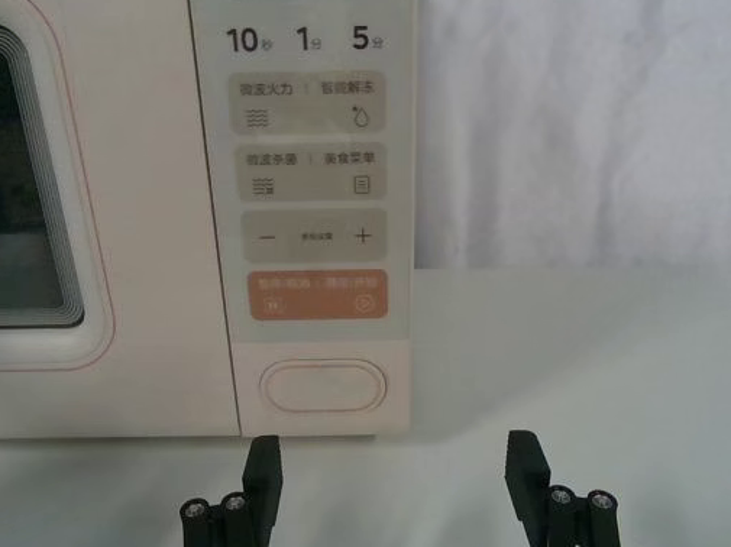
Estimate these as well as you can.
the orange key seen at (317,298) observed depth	24.5 cm
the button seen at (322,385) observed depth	26.3 cm
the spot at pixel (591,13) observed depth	48.2 cm
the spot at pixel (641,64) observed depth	49.8 cm
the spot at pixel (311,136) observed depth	21.8 cm
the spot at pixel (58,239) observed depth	23.8 cm
